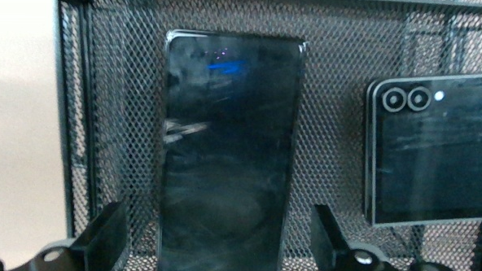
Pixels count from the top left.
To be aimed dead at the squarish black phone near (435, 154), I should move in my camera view up.
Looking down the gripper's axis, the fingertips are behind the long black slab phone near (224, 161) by 0.3 inches.
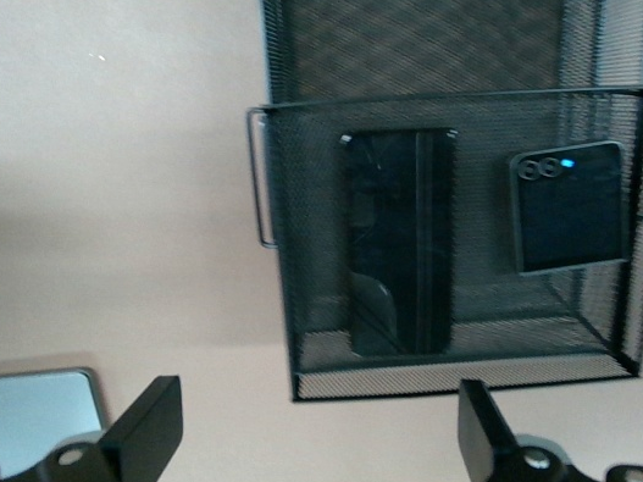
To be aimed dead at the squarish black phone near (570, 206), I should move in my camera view up.
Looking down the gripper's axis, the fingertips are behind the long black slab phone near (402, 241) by 6.1 inches.
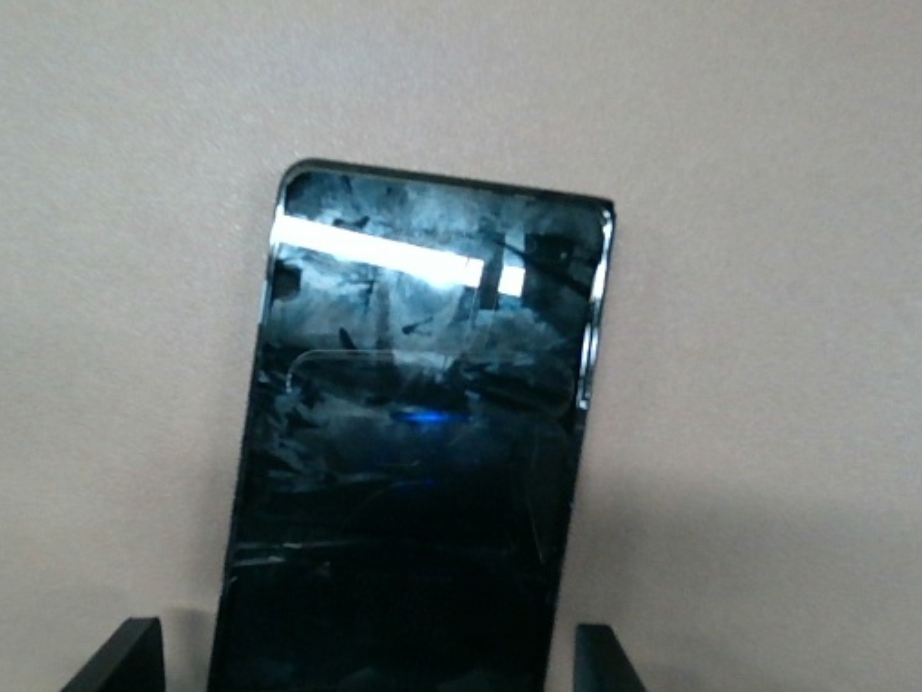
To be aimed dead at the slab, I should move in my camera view up.
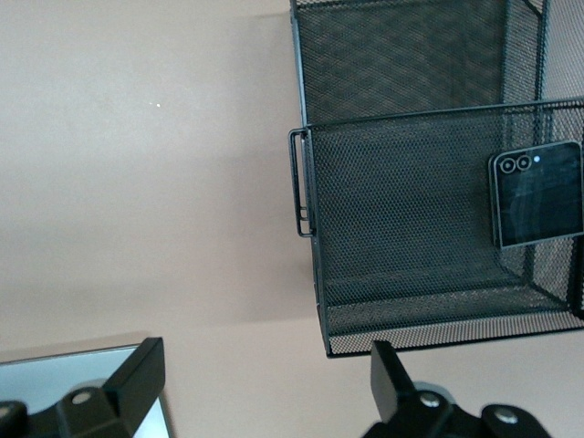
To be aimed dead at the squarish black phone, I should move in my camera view up.
